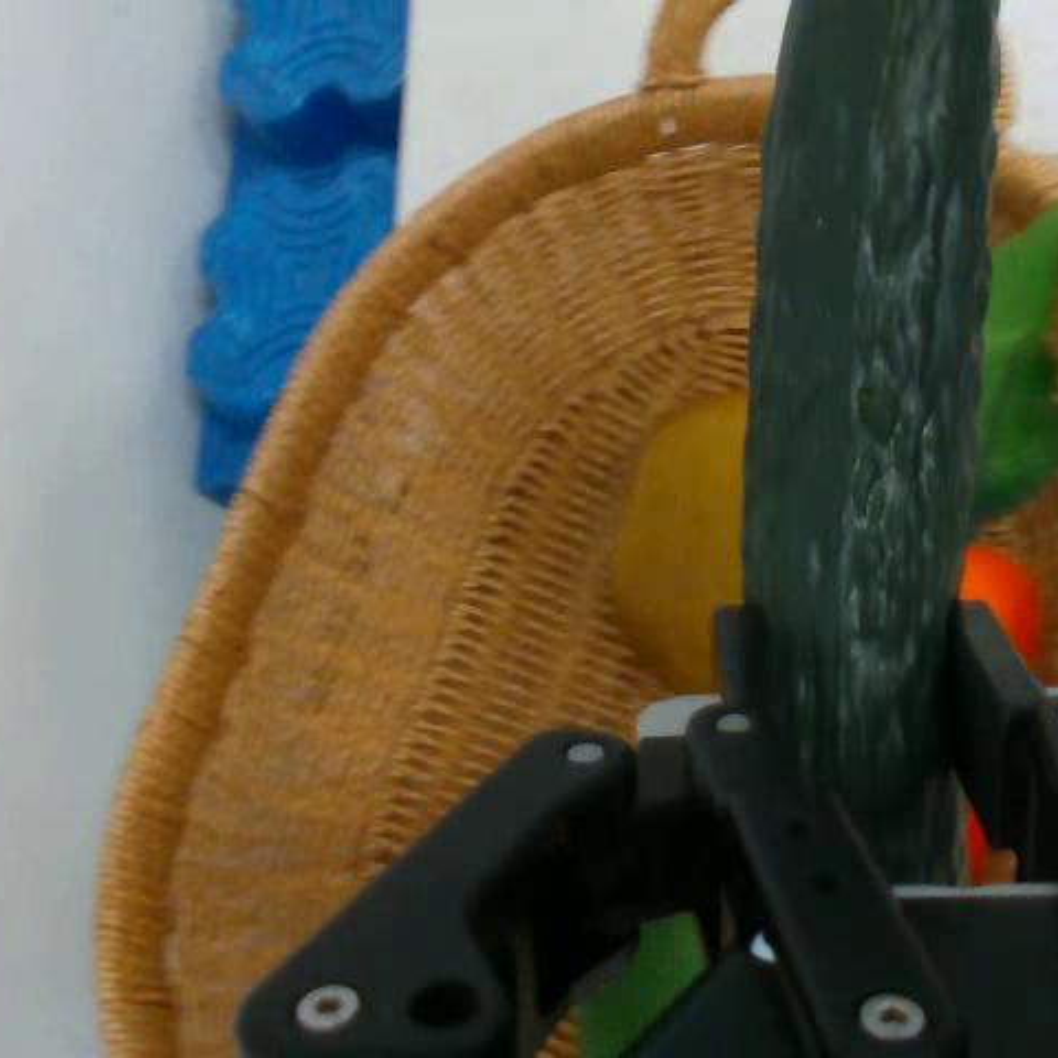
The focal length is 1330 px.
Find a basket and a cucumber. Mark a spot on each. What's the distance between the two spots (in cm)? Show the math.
Basket: at (378, 640), depth ≈ 44.4 cm
Cucumber: at (871, 419), depth ≈ 17.1 cm
Offset in the image plane ≈ 12.8 cm
Depth offset = 44.4 - 17.1 = 27.3 cm
Straight-line distance = sqrt(offset in the image plane^2 + depth offset^2) = sqrt(12.8^2 + 27.3^2) = 30.2 cm
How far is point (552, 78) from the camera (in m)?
0.535
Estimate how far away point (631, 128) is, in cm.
40.9
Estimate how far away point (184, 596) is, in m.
0.640
